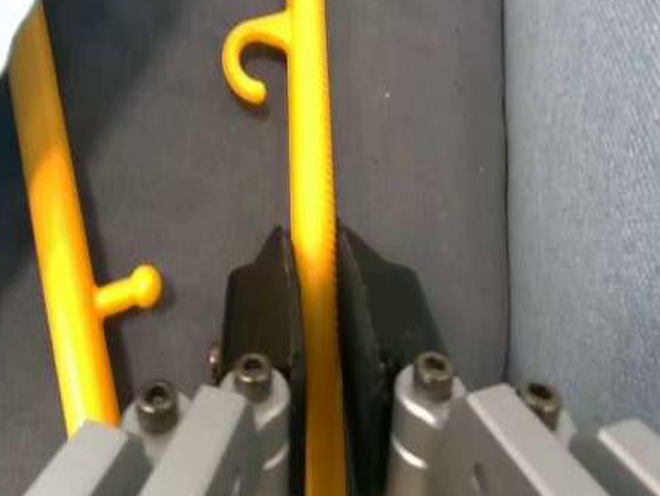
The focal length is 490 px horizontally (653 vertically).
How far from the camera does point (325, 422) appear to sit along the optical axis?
0.407ft

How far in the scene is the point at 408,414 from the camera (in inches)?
3.48

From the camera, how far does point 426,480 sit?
0.090m

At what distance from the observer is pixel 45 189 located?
0.129 meters

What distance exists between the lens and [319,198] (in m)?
0.143

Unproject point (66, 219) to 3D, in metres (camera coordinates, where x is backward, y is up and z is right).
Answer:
(-0.131, 0.006, -0.076)

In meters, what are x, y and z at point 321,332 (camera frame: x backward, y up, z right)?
(-0.128, -0.017, -0.003)

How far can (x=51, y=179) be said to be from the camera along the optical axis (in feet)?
0.427

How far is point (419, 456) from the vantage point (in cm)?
8.9

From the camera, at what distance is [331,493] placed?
0.402 ft

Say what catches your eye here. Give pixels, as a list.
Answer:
- yellow hanger (309, 130)
